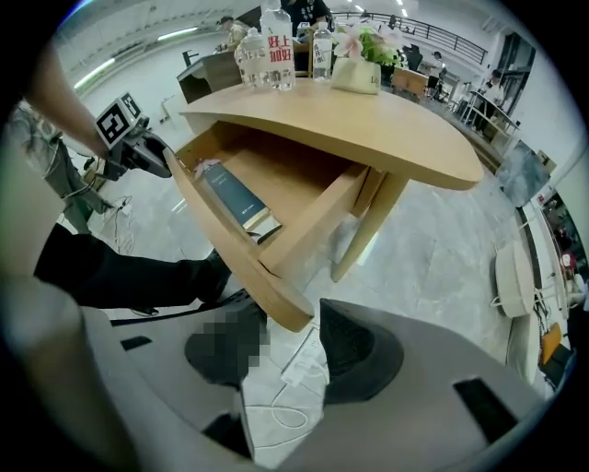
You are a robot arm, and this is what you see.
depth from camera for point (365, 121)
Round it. 12 cm
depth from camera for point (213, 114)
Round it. 19 cm
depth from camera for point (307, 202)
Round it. 20 cm
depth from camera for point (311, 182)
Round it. 22 cm
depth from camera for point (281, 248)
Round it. 11 cm
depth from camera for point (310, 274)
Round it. 49 cm
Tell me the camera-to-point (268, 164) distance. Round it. 25 cm
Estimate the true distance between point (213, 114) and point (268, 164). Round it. 14 cm
